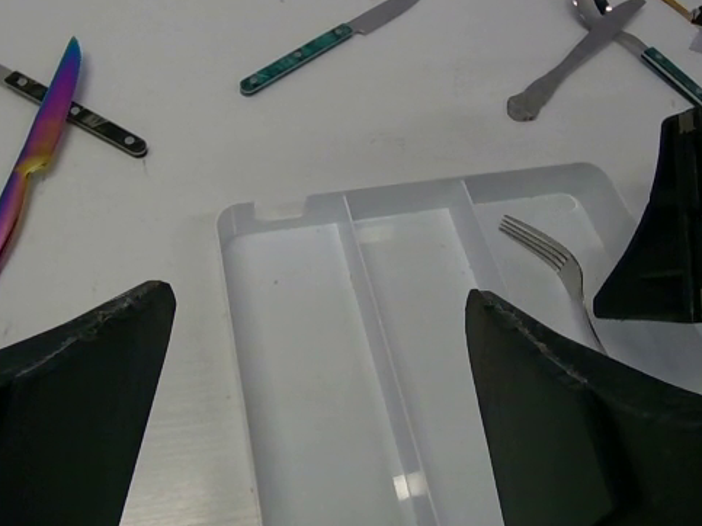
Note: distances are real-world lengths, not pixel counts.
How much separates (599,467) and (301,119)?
1.228ft

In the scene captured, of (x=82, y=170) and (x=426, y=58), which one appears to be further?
(x=426, y=58)

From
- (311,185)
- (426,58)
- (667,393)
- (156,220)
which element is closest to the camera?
(667,393)

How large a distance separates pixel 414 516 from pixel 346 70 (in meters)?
0.33

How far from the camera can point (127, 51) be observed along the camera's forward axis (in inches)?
16.86

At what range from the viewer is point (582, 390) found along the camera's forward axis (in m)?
0.08

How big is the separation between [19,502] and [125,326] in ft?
0.14

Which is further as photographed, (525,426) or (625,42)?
(625,42)

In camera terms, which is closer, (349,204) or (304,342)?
(304,342)

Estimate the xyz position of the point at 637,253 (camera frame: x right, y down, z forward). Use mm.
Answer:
(153, -5, 306)

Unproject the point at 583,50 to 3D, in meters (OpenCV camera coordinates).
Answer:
(0.207, -0.190, 0.502)

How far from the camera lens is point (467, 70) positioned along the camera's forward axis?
1.548 feet

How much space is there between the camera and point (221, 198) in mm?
376

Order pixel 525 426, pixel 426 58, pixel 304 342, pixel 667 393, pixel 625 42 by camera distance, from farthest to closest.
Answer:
1. pixel 625 42
2. pixel 426 58
3. pixel 304 342
4. pixel 525 426
5. pixel 667 393

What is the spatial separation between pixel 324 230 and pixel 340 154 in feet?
0.22

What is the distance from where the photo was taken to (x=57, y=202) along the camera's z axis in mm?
356

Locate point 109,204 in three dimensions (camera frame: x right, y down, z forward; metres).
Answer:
(-0.155, -0.038, 0.361)

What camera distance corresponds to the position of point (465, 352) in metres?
0.34

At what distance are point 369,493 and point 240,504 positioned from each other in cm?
6.6

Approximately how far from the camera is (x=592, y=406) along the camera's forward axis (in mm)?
77

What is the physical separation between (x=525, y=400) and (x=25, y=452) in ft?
0.27

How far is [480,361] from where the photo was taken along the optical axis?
0.14 meters

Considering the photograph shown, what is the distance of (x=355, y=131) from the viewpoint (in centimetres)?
42.0
